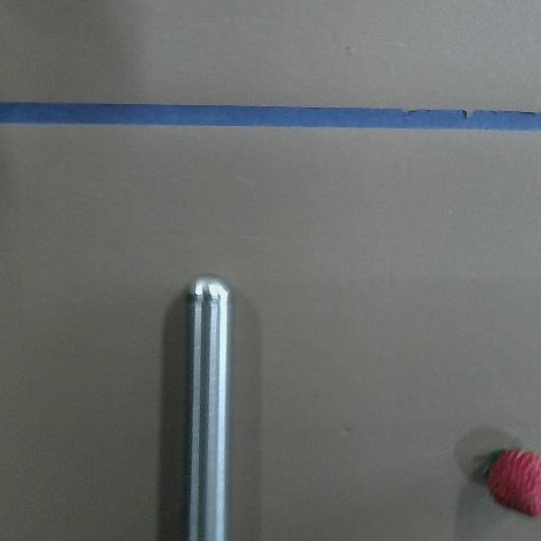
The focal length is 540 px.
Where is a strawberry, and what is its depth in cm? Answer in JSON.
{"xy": [518, 476], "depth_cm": 25.9}
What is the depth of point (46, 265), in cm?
25.8
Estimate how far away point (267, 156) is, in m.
0.27
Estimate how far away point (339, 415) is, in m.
0.27
